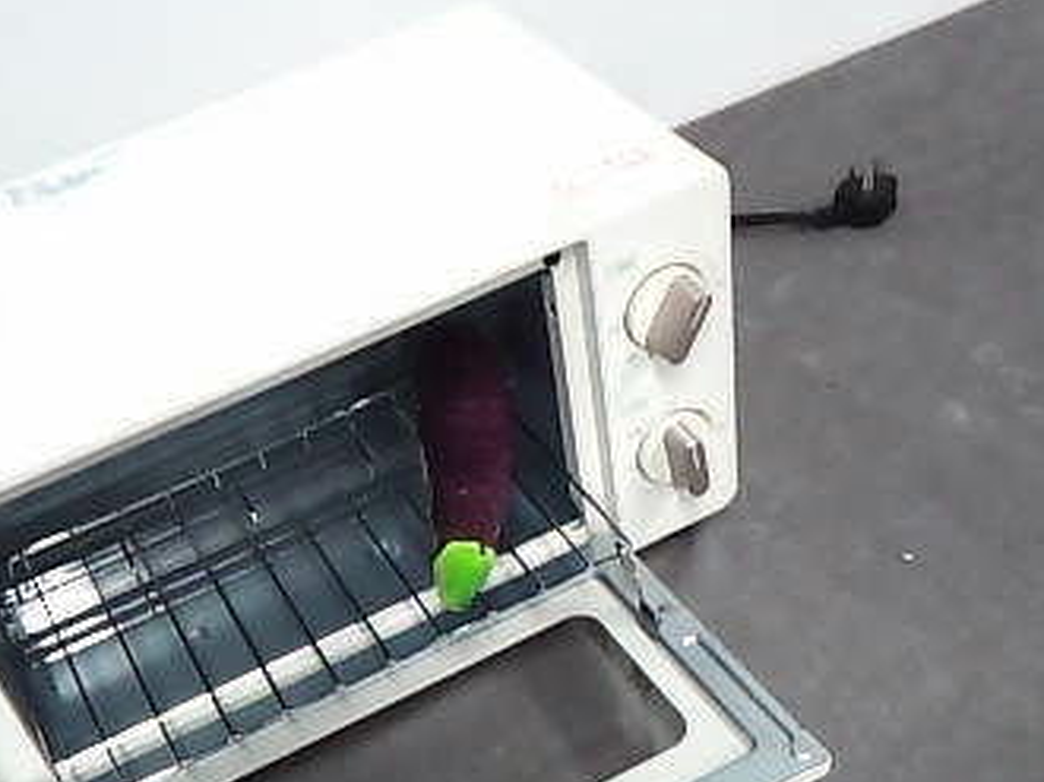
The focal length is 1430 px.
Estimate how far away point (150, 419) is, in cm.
50.2
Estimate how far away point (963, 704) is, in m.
0.602
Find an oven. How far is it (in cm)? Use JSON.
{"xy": [112, 403], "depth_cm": 51.1}
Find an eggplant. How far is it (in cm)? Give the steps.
Position in the image: (463, 375)
Edges: (428, 470), (514, 470)
Apparent size = 514 - 428 = 86 px
True size ≈ 3.6 cm
Depth = focal length * true size / apparent size = 1430 * 3.6 / 86 = 59.9 cm
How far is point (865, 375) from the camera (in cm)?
75.6
